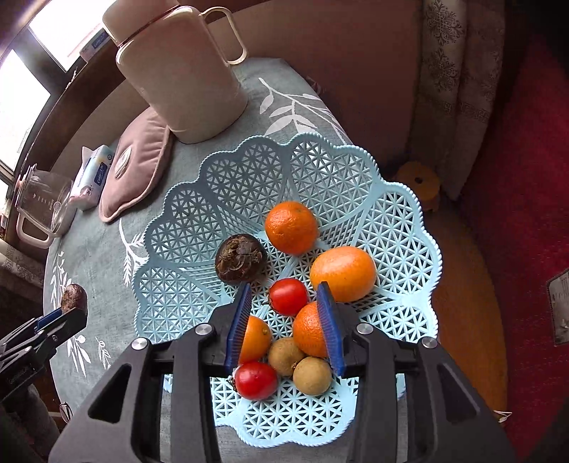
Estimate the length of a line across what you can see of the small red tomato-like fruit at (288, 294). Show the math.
True size ≈ 2.8 cm
Opposite edges: (274, 310), (301, 281)
Size in pixels = √((301 − 274)² + (310 − 281)²) = 40 px
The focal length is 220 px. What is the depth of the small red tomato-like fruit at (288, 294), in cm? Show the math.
Depth = focal length × true size / size in pixels = 220 × 2.8 / 40 = 15.4 cm
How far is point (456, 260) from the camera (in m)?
0.702
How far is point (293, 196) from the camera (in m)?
0.179
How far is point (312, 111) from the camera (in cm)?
23.3
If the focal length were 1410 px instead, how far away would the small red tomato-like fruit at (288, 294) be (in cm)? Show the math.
Depth = focal length × true size / size in pixels = 1410 × 2.8 / 40 = 98.7 cm
